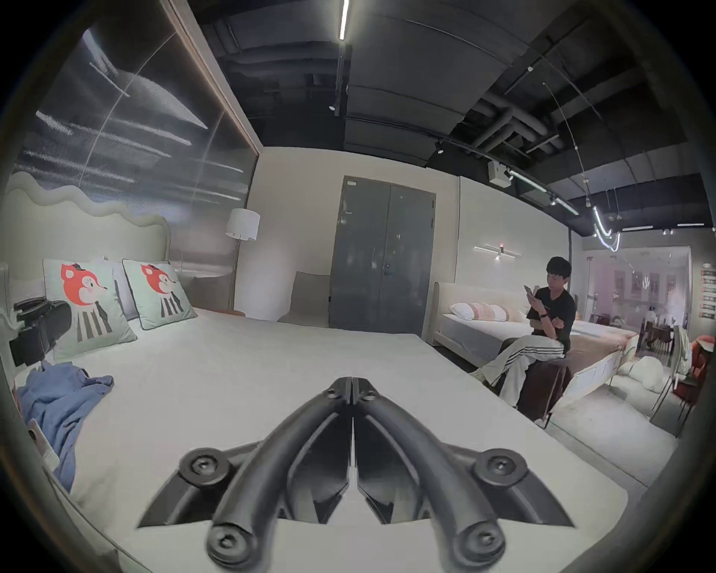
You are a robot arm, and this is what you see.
What is the depth value of the spot at x=244, y=401? -> 0.44 m.
distance camera the spot at x=455, y=115 -> 1.69 m.
Looking at this photo, what's the depth of the spot at x=506, y=284? -> 3.24 m.
From the spot at x=385, y=135, how far is the spot at x=244, y=401? -> 3.09 m.
